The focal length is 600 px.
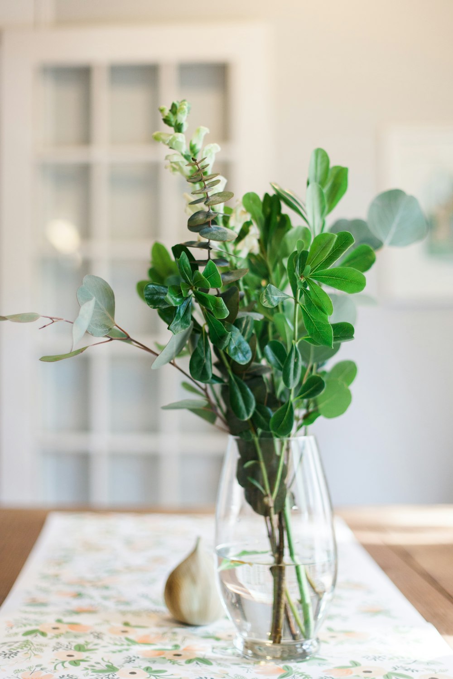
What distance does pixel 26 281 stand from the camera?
2.21 metres

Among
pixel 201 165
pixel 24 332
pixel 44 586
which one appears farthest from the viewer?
pixel 24 332

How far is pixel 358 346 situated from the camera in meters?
2.24

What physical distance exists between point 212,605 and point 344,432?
1.70 m

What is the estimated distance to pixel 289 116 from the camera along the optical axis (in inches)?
89.1

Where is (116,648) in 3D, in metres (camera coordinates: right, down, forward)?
(-0.10, 0.29, 0.55)

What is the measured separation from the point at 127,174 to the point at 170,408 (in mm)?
1898

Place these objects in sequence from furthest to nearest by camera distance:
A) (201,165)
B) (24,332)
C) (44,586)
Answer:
1. (24,332)
2. (44,586)
3. (201,165)

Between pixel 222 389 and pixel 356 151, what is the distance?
1924 mm

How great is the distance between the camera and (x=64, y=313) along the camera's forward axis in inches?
91.2

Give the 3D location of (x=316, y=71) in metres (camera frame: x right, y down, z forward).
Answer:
(0.34, -1.01, 2.26)

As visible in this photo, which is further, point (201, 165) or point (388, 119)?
point (388, 119)

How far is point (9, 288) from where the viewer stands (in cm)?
221

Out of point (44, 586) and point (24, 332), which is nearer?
point (44, 586)

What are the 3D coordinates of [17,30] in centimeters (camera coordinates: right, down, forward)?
(-77, -114, 221)

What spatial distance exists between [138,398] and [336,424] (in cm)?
75

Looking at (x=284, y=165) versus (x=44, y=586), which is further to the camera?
(x=284, y=165)

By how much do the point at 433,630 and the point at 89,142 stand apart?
2.14m

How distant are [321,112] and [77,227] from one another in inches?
40.3

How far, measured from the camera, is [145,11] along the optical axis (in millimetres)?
2262

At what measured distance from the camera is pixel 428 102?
2268mm

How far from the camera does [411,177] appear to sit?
225 centimetres

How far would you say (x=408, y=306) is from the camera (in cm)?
224
